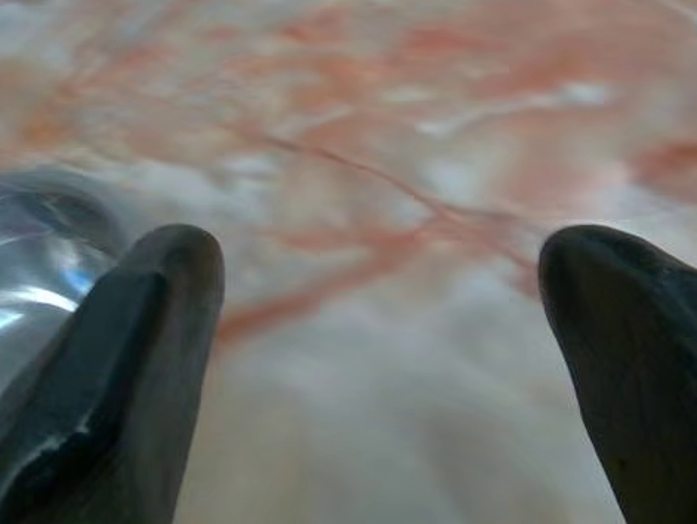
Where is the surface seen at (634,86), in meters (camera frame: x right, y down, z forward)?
(0.097, -0.060, 0.208)

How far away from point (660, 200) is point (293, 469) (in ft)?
0.413

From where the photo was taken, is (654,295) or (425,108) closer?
(654,295)

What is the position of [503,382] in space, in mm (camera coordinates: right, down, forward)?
(37, 29, 144)

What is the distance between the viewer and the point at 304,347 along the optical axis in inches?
6.56

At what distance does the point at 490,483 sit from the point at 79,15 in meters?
0.406

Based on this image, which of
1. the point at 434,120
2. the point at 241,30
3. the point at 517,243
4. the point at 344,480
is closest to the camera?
the point at 344,480

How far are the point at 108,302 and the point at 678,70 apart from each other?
21.0cm

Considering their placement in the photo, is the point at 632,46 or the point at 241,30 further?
the point at 241,30

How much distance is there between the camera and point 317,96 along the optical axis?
25.1 cm

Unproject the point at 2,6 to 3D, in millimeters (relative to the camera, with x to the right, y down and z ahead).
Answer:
(-275, -203, 457)

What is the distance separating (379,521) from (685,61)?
7.26 inches

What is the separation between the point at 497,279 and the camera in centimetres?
16.7

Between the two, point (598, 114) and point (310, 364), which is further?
point (598, 114)

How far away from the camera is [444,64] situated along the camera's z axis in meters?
0.243

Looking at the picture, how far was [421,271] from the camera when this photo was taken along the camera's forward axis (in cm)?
17.5

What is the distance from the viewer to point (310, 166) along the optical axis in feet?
0.726

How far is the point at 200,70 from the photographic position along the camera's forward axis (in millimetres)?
295

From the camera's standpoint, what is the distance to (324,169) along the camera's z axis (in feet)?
0.714

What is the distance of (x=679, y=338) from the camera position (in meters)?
0.067

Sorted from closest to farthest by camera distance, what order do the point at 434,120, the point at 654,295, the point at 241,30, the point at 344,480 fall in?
the point at 654,295 → the point at 344,480 → the point at 434,120 → the point at 241,30

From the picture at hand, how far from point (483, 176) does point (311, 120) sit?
0.079 meters

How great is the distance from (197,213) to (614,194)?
0.459 ft
